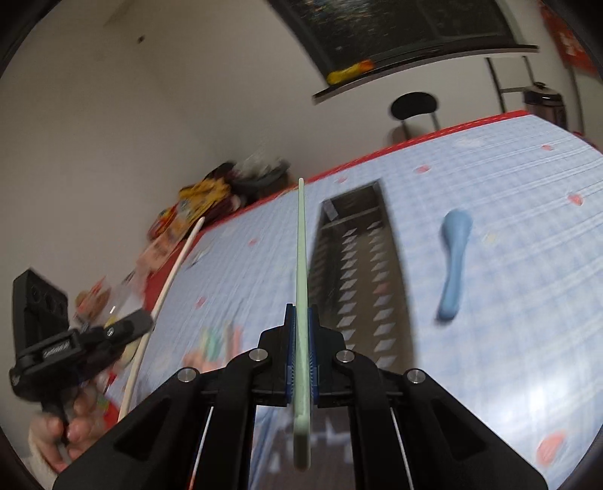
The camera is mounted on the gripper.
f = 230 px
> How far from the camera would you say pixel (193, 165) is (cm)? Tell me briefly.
Looks like 120.0 cm.
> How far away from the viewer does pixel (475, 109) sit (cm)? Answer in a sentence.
Its depth is about 82.0 cm.
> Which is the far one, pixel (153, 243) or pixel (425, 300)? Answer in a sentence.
Pixel (153, 243) is the more distant one.
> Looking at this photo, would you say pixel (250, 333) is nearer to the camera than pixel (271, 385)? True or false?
false
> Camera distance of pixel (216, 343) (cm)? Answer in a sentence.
The depth is 28.8 cm.
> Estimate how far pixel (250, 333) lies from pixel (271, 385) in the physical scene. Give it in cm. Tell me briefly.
Roughly 21.9 cm.
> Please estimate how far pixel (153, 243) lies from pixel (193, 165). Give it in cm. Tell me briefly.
approx 63.9 cm
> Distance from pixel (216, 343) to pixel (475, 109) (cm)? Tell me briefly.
Best guess: 151.4 cm.
